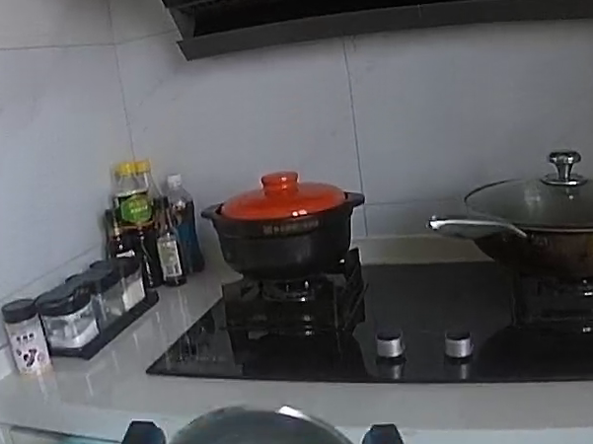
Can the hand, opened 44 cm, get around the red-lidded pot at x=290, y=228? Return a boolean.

true

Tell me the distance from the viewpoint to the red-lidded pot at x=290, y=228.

The depth is 85.2 cm.

